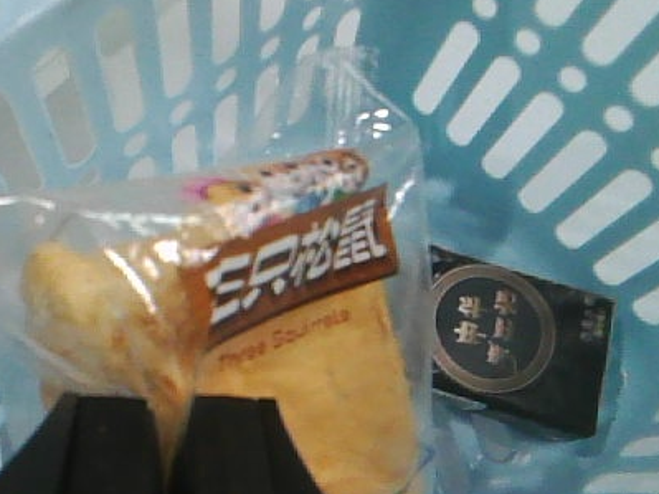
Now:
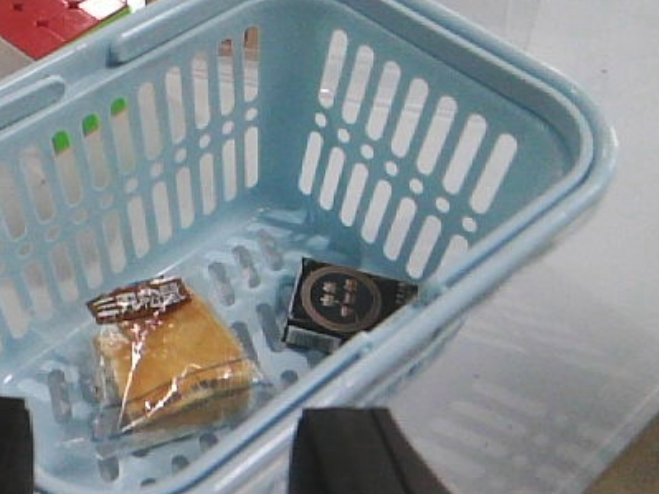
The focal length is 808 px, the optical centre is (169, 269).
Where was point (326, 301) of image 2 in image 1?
[464, 334]
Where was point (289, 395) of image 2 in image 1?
out of view
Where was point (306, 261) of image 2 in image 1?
[433, 254]
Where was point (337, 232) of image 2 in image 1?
[472, 182]
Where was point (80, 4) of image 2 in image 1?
out of view
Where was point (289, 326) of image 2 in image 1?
hidden
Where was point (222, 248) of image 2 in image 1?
hidden
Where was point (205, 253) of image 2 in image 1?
hidden
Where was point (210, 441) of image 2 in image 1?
out of view
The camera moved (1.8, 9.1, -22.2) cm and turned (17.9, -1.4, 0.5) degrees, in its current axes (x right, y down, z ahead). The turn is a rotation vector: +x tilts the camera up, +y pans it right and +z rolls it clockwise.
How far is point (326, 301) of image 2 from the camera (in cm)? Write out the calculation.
Same point in image 1: (464, 334)
Lens distortion: small
Corrected for the turn = (464, 334) rotated by (-17.9, 1.4, -0.5) degrees = (513, 603)
Shift in y = 603 - 301 = 302 px
Pixels from centre = 603 - 269 = 334 px
Depth = (focal length · move down - pixels from centre · move ahead) / shift = (808 · 9.1 - 334 · (-22.2)) / 302 = (7352.8 - (-7414.8)) / 302 = 14767.6 / 302 = 48.9 cm
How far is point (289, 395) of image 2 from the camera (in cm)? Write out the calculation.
Same point in image 1: out of view, so can't triangulate
Estimated depth ≈ 28.7 cm
